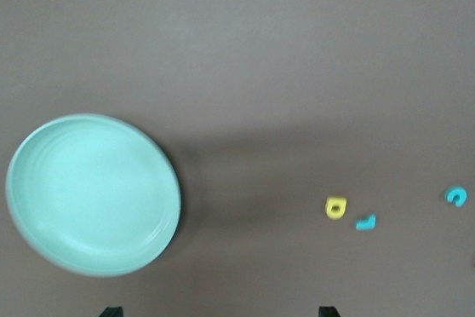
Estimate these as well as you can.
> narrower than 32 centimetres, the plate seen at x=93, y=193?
yes
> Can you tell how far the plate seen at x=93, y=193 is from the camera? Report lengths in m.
0.401
